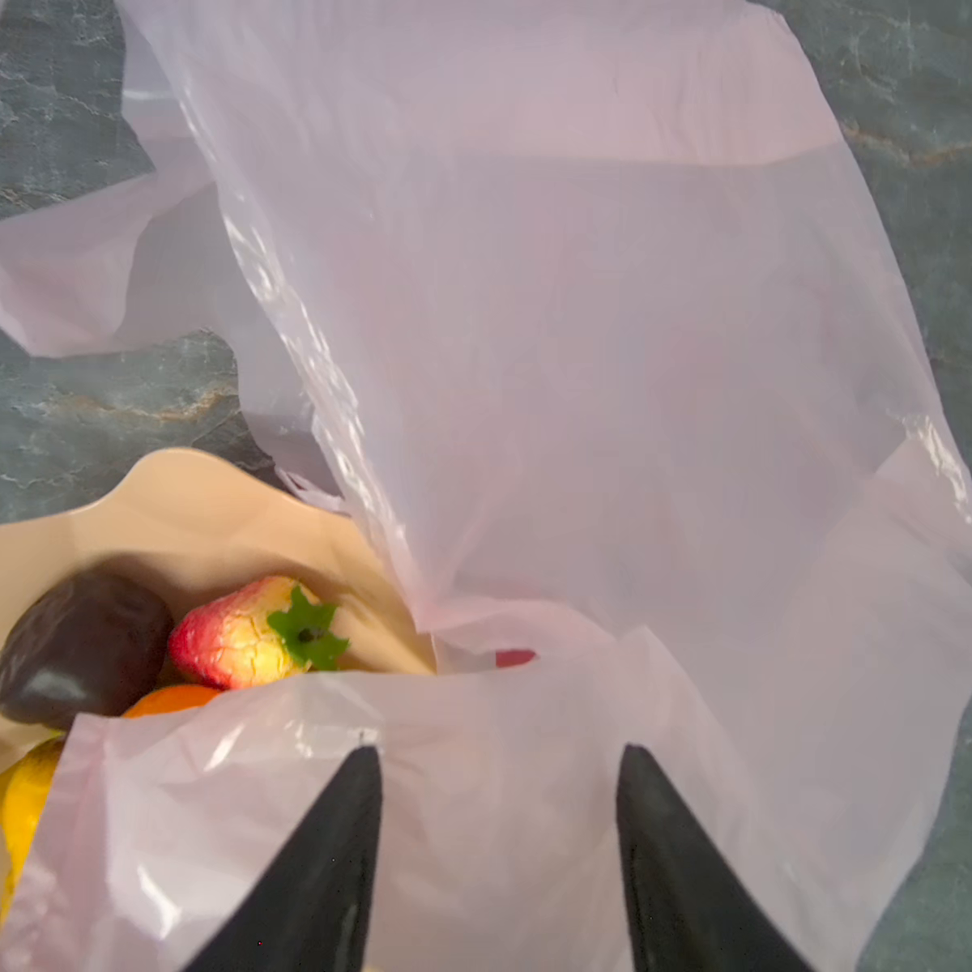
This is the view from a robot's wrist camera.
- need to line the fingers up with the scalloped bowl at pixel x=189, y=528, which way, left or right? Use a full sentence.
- To line up with the scalloped bowl at pixel x=189, y=528, the gripper must shift left.
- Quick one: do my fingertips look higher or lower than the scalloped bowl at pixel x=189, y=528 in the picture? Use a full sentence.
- In the picture, the fingertips appear lower than the scalloped bowl at pixel x=189, y=528.
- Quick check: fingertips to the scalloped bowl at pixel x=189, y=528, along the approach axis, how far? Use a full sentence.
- The scalloped bowl at pixel x=189, y=528 lies ahead of the gripper tips, along the gripper axis, by 5.7 in.
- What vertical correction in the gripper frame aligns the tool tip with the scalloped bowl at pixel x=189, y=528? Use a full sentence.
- In the end effector's frame, the vertical correction needed to align with the scalloped bowl at pixel x=189, y=528 is 1.6 in down.
